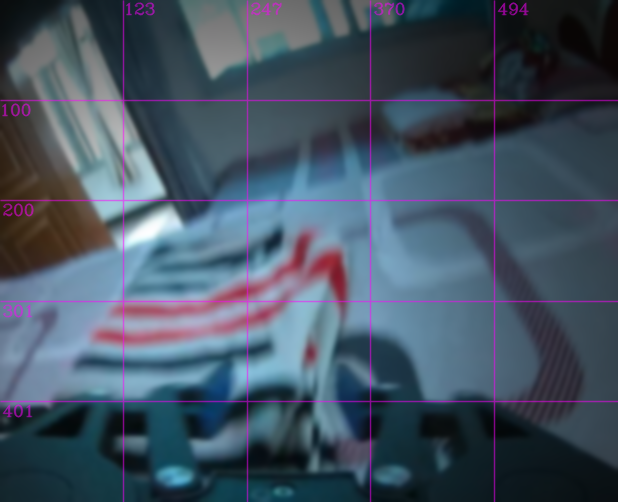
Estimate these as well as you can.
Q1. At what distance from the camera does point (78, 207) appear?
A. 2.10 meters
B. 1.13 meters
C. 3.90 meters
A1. A

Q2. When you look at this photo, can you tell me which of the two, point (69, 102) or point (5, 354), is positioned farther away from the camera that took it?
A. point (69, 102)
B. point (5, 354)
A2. A

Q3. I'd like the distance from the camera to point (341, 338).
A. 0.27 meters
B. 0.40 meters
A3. A

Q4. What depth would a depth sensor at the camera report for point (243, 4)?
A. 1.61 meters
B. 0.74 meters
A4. A

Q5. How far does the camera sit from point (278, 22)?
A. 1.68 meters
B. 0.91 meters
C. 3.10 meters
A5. A

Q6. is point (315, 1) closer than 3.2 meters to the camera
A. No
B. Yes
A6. B

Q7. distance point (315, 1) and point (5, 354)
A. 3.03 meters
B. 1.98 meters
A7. B

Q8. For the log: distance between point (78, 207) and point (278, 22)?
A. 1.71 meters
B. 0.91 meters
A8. A

